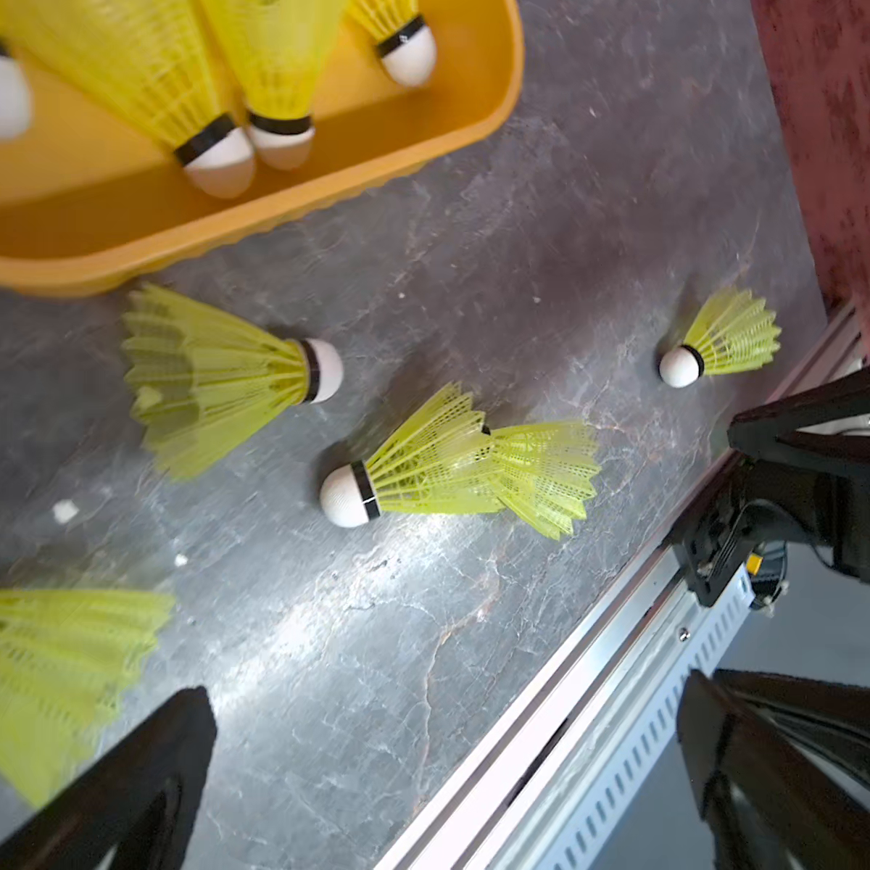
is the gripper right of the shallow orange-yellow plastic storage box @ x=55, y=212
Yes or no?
yes
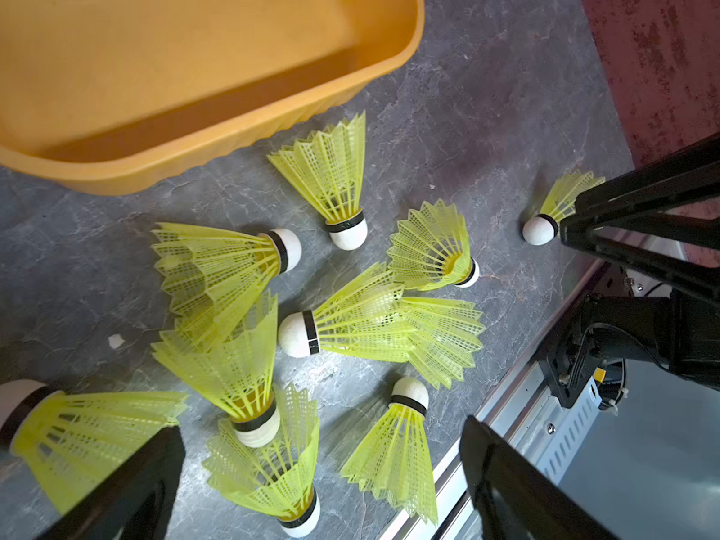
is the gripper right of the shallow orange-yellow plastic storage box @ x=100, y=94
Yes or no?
yes
